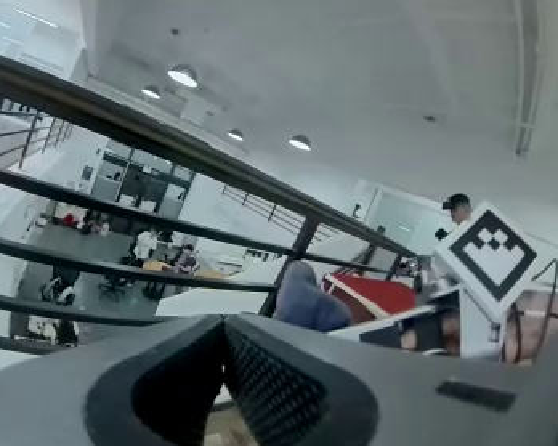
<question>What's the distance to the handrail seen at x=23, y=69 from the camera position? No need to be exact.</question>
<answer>1 ft.</answer>
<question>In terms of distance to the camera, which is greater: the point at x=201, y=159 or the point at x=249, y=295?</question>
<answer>The point at x=249, y=295.</answer>
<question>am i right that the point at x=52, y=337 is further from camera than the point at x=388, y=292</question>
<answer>Yes.</answer>
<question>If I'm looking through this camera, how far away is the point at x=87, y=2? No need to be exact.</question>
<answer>5 ft.</answer>
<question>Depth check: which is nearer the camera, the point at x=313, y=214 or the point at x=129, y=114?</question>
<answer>The point at x=129, y=114.</answer>
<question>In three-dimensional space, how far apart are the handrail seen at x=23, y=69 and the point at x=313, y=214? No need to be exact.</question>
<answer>4 ft.</answer>
